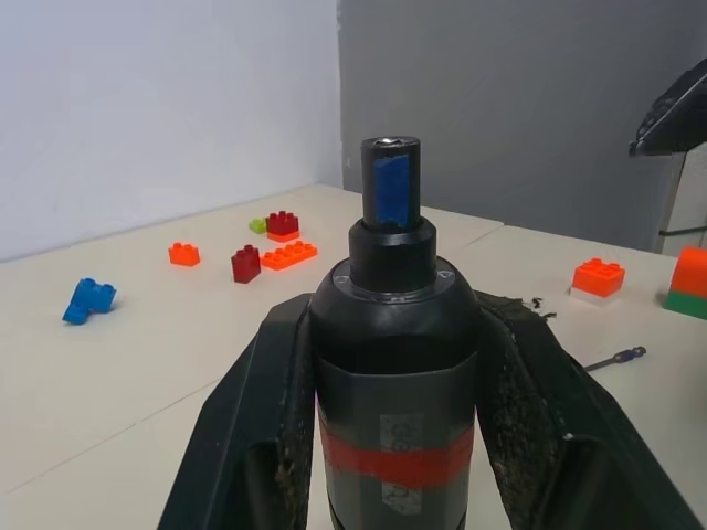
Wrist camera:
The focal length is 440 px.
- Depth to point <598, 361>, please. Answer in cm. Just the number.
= 33.2
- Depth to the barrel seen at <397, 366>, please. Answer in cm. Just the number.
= 7.4
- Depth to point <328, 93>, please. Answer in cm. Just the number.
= 89.9
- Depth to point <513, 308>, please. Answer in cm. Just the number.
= 8.0
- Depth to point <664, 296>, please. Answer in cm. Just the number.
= 43.2
